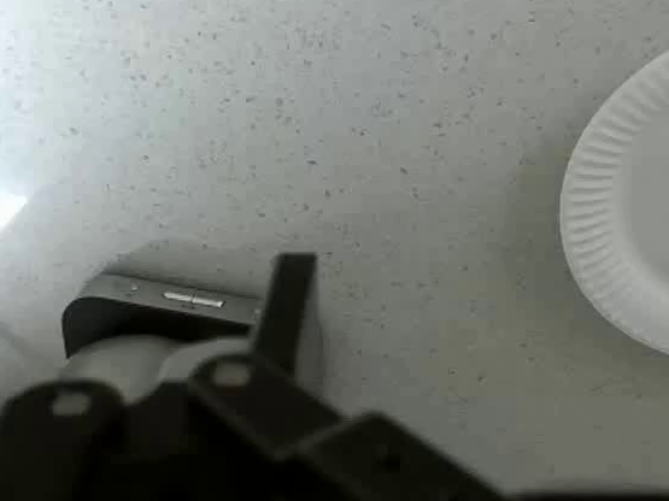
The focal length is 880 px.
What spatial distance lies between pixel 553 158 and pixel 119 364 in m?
0.30

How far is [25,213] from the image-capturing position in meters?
0.60

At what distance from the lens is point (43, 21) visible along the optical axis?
1.690ft

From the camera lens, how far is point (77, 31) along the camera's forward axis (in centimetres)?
51.5

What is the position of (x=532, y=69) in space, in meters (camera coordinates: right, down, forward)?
(0.108, -0.099, 0.473)

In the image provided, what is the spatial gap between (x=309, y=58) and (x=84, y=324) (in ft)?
0.79

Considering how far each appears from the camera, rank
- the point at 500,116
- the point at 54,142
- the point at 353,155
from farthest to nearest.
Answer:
the point at 54,142
the point at 353,155
the point at 500,116

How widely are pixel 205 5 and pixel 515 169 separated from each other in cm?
19.9

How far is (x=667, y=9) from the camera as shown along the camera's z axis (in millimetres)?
440

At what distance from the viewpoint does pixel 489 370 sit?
0.60 meters

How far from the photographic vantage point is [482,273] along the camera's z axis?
1.830 feet

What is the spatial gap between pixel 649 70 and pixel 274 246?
0.842ft

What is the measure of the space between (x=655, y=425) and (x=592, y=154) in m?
0.22

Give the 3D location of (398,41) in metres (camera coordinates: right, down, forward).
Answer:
(0.035, -0.115, 0.479)

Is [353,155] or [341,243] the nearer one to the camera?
[353,155]

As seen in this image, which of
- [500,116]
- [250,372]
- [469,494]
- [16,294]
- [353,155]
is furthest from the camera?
[16,294]

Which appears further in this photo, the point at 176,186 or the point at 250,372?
the point at 176,186

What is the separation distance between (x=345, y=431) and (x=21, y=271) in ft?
1.91

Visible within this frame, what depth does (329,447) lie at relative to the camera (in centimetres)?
9.5

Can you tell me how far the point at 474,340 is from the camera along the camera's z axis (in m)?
0.59

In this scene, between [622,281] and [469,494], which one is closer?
[469,494]

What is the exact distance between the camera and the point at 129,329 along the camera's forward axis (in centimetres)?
59.5

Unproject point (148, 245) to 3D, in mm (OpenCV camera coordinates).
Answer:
(-123, -4, 599)
